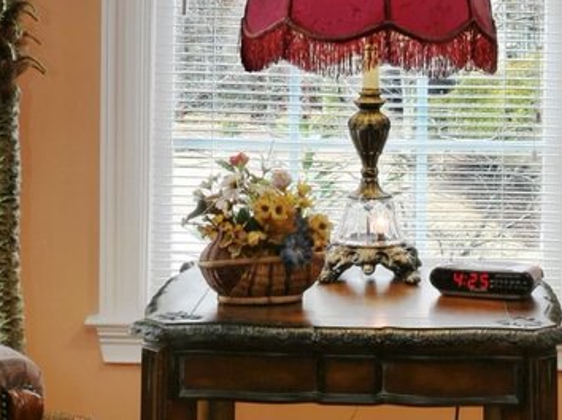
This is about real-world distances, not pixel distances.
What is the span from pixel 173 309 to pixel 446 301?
0.48 meters

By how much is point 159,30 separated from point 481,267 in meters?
1.12

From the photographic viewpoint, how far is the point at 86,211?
3.14m

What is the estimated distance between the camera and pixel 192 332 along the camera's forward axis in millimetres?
2064

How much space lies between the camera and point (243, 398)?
2090 millimetres

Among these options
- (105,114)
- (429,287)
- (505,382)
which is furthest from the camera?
(105,114)

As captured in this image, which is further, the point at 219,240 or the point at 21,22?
the point at 21,22

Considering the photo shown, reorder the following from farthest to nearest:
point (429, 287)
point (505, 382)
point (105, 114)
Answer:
point (105, 114) > point (429, 287) > point (505, 382)

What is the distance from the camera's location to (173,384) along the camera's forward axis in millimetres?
2100

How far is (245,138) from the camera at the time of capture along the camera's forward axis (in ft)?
10.4

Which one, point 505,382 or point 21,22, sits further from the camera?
point 21,22

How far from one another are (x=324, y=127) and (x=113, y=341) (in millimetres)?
714

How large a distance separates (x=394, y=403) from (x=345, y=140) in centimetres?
119

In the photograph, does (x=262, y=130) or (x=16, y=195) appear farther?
(x=262, y=130)

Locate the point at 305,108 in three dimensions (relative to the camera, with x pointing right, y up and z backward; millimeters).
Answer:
(59, 245, -3166)

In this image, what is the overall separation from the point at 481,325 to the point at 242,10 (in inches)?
52.9

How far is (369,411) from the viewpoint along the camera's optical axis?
3.16 metres

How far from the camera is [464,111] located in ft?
10.3

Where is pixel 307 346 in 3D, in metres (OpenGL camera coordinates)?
(0.04, -0.21, -2.07)

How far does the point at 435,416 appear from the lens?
314 centimetres

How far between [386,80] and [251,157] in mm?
382

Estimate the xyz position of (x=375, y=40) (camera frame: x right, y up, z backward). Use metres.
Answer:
(0.17, 0.31, -2.41)

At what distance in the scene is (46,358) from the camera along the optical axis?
3.18 m
